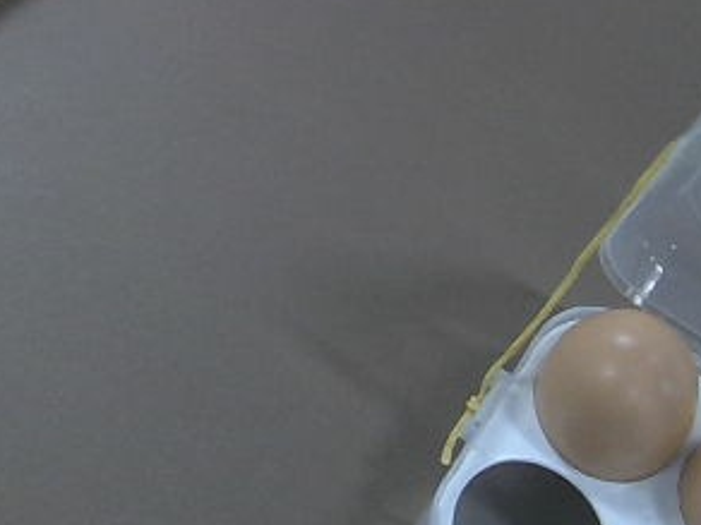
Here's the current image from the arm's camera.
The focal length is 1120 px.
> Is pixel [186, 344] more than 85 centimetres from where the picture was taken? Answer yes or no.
no
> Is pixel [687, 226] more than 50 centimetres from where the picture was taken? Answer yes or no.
no
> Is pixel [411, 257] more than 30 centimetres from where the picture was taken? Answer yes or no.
yes
